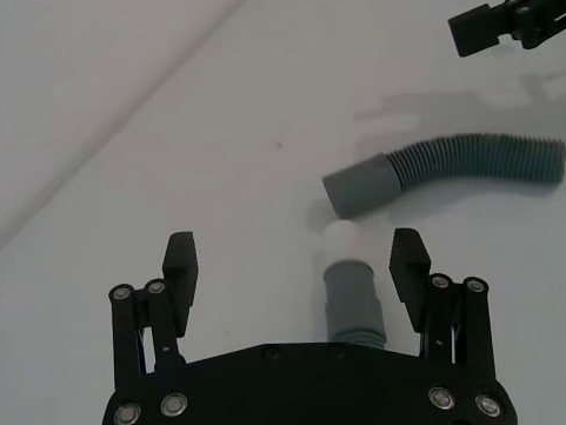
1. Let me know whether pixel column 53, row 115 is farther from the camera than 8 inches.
yes
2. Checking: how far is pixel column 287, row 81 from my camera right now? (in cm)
40.2 centimetres
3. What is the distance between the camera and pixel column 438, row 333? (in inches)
4.8 inches
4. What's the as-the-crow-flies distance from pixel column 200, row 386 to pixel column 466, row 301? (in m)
0.075 metres
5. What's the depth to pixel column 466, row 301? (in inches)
5.1 inches
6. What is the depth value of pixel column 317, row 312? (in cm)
23.7 centimetres
